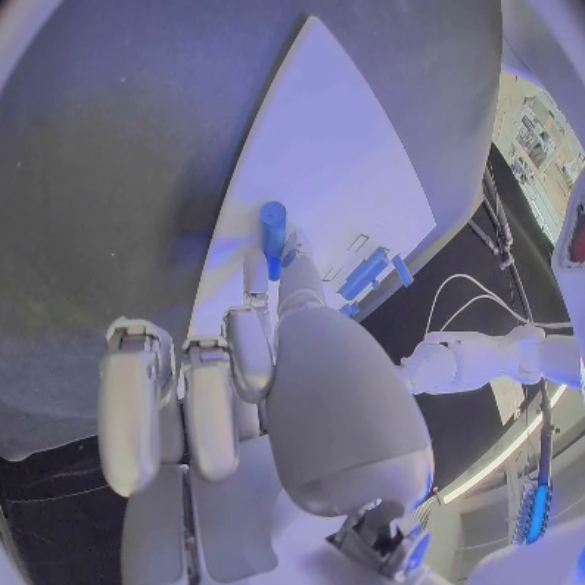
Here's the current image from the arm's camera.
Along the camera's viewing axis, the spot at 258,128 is seven centimetres out.
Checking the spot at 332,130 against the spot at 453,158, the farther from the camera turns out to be the spot at 453,158.
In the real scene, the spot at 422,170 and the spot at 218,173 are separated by eighteen centimetres, point to point.
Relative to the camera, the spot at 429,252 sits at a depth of fifty-four centimetres.
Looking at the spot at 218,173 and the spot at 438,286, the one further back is the spot at 438,286.
